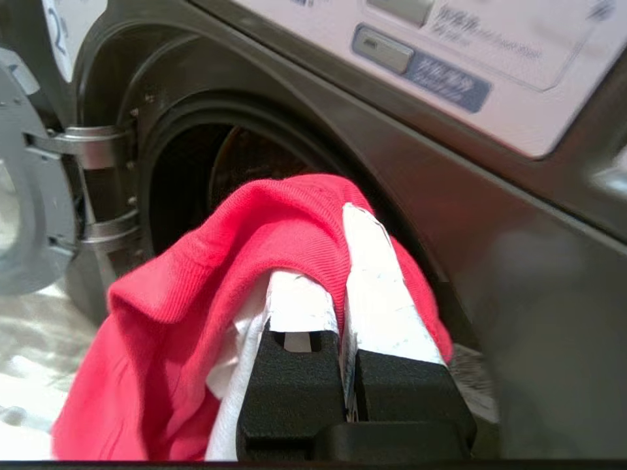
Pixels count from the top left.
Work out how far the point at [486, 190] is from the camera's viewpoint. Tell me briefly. 24cm from the camera.
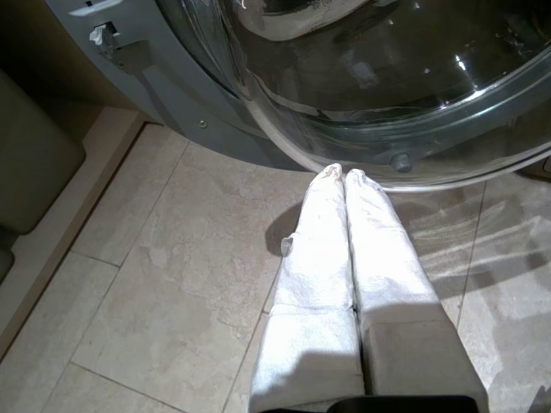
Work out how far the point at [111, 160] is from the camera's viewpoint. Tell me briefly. 101cm from the camera.
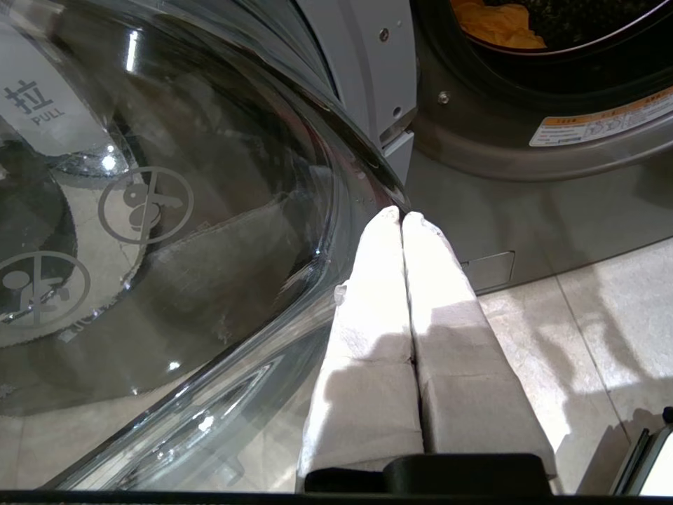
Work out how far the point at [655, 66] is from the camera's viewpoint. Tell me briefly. 47cm from the camera.
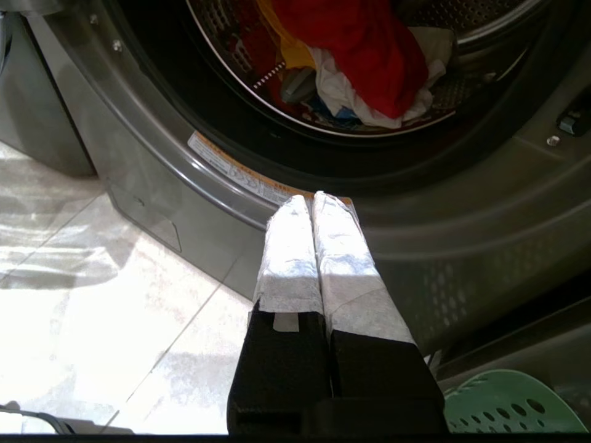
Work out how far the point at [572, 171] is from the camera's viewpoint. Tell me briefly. 33cm from the camera.
